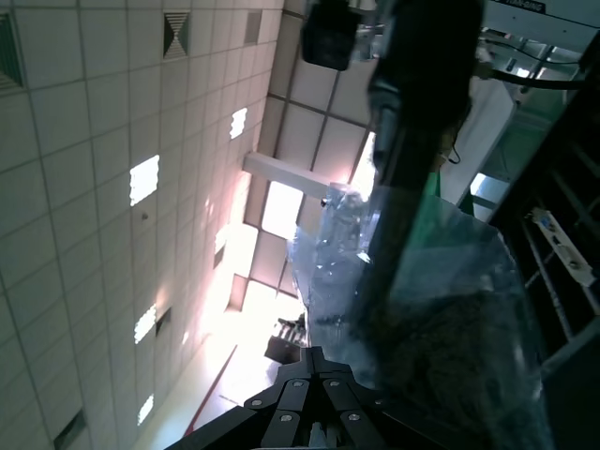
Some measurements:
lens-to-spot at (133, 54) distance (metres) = 2.4
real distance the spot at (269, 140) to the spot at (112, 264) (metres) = 3.2
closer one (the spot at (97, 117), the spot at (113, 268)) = spot at (97, 117)
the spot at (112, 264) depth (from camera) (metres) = 3.1
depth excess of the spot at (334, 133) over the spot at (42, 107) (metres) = 3.3
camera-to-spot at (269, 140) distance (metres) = 5.6
